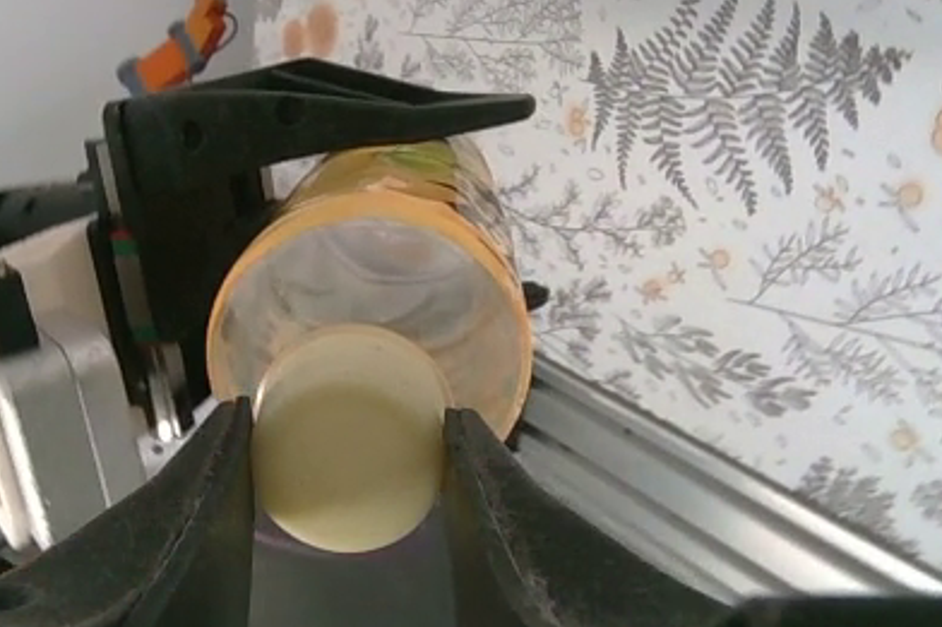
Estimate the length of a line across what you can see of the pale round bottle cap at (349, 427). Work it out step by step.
Physical size: about 3.5 cm
Endpoints: (340, 551), (358, 324)
Apparent size = sqrt((358 - 340)^2 + (551 - 324)^2) = 228 px
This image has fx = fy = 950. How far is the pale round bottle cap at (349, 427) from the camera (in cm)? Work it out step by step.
Distance from the camera = focal length * physical size / apparent size = 950 * 3.5 / 228 = 14.6 cm
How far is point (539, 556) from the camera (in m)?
0.087
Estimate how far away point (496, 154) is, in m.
0.546
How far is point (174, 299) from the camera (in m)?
0.237
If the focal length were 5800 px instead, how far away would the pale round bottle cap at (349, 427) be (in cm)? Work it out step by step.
Distance from the camera = focal length * physical size / apparent size = 5800 * 3.5 / 228 = 89.0 cm
